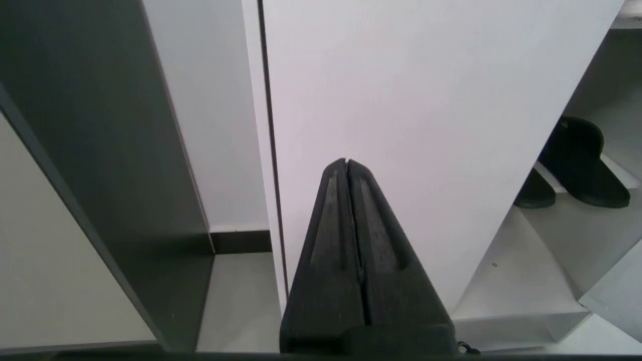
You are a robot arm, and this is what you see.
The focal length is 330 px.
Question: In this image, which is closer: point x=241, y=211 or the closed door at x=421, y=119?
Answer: the closed door at x=421, y=119

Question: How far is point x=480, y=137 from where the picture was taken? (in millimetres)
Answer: roughly 286 millimetres

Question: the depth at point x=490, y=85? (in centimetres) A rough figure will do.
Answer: roughly 25 centimetres

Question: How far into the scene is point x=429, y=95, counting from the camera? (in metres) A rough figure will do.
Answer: roughly 0.25 metres

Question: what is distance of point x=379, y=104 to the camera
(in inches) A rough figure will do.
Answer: roughly 10 inches

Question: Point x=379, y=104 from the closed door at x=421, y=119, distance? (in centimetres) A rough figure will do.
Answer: roughly 4 centimetres

